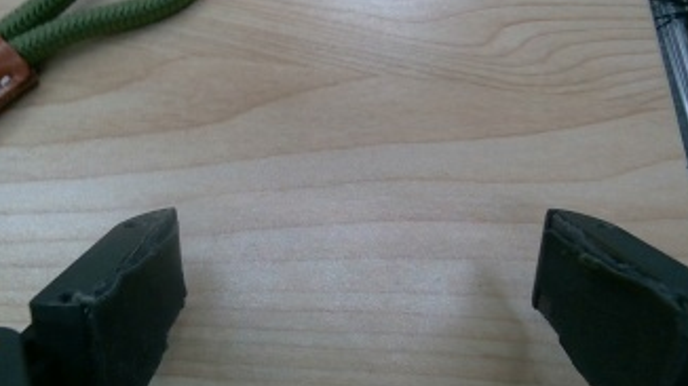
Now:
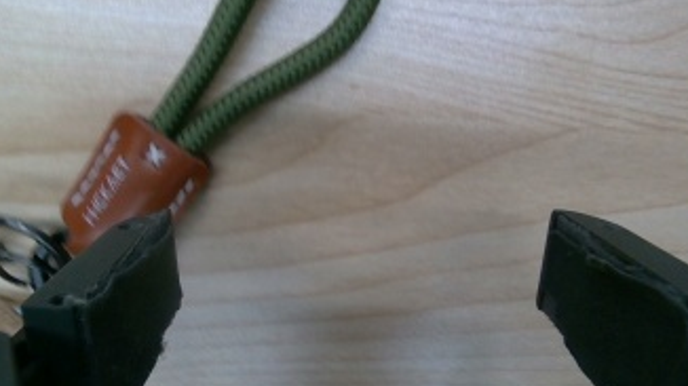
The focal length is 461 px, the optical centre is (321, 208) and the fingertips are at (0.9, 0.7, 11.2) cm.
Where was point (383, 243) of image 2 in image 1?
[193, 160]
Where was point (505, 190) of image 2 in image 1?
[315, 118]
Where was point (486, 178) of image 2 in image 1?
[297, 108]
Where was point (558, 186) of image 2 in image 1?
[366, 118]
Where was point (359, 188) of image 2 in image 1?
[176, 111]
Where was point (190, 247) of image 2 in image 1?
out of view
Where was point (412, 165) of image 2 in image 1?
[228, 95]
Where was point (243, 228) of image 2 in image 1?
[54, 141]
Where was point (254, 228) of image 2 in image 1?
[64, 141]
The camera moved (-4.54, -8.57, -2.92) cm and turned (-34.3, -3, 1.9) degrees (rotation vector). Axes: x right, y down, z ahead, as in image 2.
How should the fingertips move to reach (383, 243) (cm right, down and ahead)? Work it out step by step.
Match in image 1: (193, 160)
Lens distortion: small
With the camera's turn undone = (193, 160) rotated by (34.3, 3, -1.9) degrees = (178, -172)
Shift in y = -172 - 243 = -415 px
Pixels from centre = -172 - 208 = -380 px
Depth = (focal length * move down - pixels from centre * move ahead) / shift = (461 * (-8.57) - (-380) * (-2.92)) / (-415) = (-3950.77 - 1109.6) / (-415) = -5060.37 / (-415) = 12.2 cm
Right of the camera = (x - centre x) * depth / focal length = (383 - 321) * 12.2 / 461 = 1.6 cm
Down from the camera = (y - centre y) * depth / focal length = (243 - 208) * 12.2 / 461 = 0.9 cm
Offset = (right, down, depth) - fingertips = (1.6, 0.9, 12.2) - (0.9, 0.7, 11.2) = (0.7, 0.2, 1.0) cm
Between the fingers? maybe
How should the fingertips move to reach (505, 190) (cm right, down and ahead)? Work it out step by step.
Match in image 1: (315, 118)
Lens distortion: small
With the camera's turn undone = (315, 118) rotated by (34.3, 3, -1.9) degrees = (332, -259)
Shift in y = -259 - 190 = -449 px
Pixels from centre = -259 - 208 = -467 px
Depth = (focal length * move down - pixels from centre * move ahead) / shift = (461 * (-8.57) - (-467) * (-2.92)) / (-449) = (-3950.77 - 1363.64) / (-449) = -5314.41 / (-449) = 11.8 cm
Right of the camera = (x - centre x) * depth / focal length = (505 - 321) * 11.8 / 461 = 4.7 cm
Down from the camera = (y - centre y) * depth / focal length = (190 - 208) * 11.8 / 461 = -0.5 cm
Offset = (right, down, depth) - fingertips = (4.7, -0.5, 11.8) - (0.9, 0.7, 11.2) = (3.8, -1.2, 0.6) cm
Between the fingers? maybe
